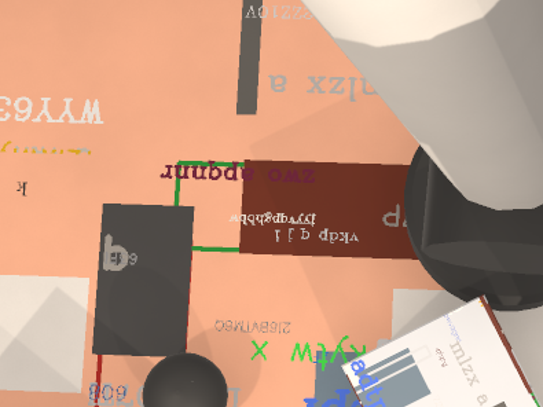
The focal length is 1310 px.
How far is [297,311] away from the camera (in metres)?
0.687

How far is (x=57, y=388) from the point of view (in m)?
0.694

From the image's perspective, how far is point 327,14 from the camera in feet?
1.070

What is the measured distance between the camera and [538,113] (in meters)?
0.426

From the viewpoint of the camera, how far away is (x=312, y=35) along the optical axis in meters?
0.716

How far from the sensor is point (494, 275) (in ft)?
2.114

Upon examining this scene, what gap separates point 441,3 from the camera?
1.038 feet
